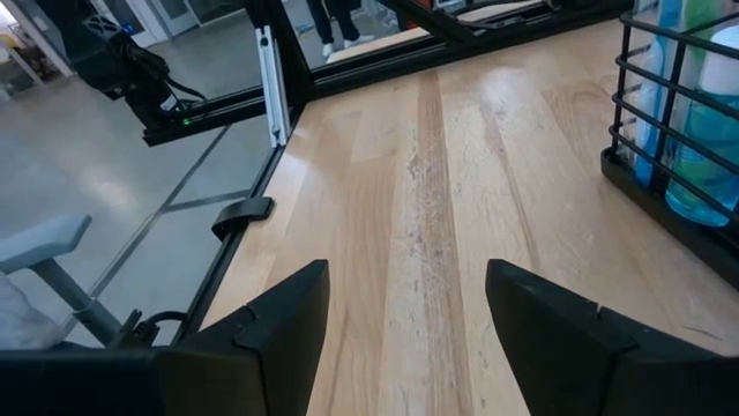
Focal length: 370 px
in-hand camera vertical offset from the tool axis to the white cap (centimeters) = up by 5.3
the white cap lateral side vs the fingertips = right
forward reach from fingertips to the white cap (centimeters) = 6.7
